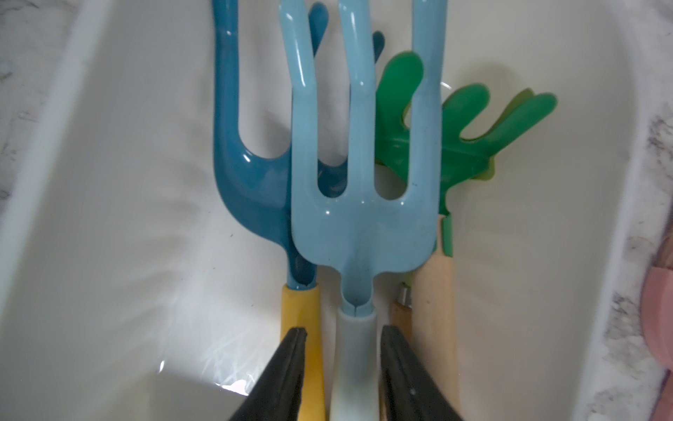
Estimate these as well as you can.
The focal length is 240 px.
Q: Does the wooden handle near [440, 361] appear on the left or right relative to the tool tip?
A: The wooden handle near [440, 361] lies to the gripper's right.
